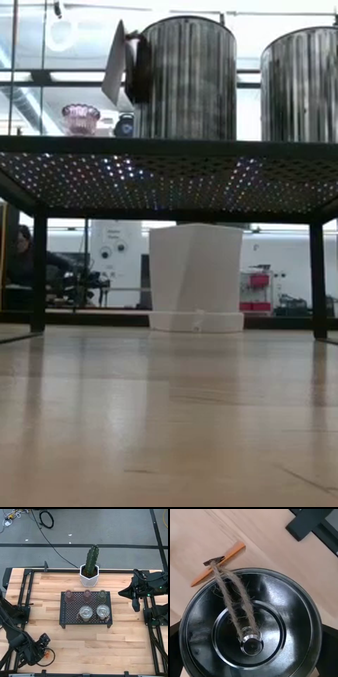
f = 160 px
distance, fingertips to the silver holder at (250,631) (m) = 0.026
